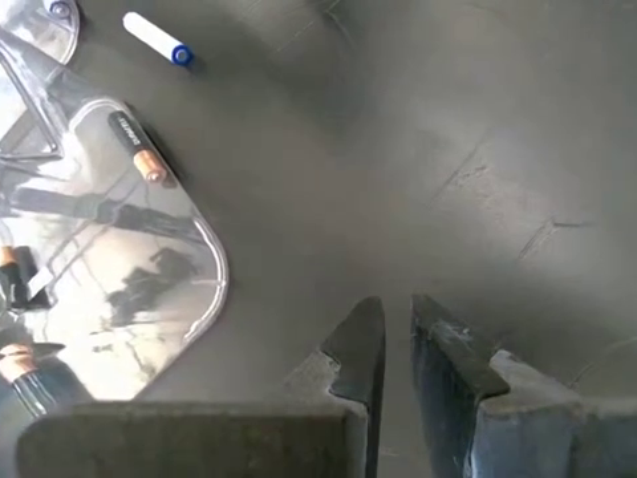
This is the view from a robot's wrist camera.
Is the point at (315,240) more remote from the camera than the point at (560,97)?
(A) No
(B) Yes
Answer: B
Say which is more distant from the camera: the point at (623,36) or the dark battery at pixel (136,144).
(A) the point at (623,36)
(B) the dark battery at pixel (136,144)
Answer: B
How far back from the lens is the point at (231,316)?
(A) 19.4 cm
(B) 5.9 cm
(C) 10.7 cm
Answer: A
Given the point at (393,126) and the point at (207,205), return the one farther from the camera.
(A) the point at (207,205)
(B) the point at (393,126)
Answer: A
Are the camera and the point at (353,48) separated by more than 40 cm?
(A) Yes
(B) No
Answer: B
